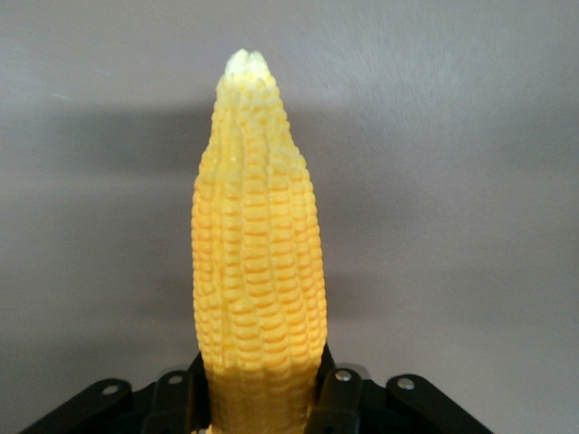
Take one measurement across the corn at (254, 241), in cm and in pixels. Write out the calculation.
True size: about 4.2 cm
Edge pixels: (192, 243), (319, 240)
Size in pixels = sqrt((319 - 192)^2 + (243 - 240)^2) = 127 px
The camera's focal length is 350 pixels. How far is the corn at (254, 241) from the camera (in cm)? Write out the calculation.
Distance from the camera = focal length * true size / size in pixels = 350 * 4.2 / 127 = 11.6 cm
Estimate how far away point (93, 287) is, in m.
0.189
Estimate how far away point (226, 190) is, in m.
0.106
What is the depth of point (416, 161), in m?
0.164
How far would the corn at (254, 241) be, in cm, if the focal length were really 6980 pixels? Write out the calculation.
Distance from the camera = focal length * true size / size in pixels = 6980 * 4.2 / 127 = 230.8 cm
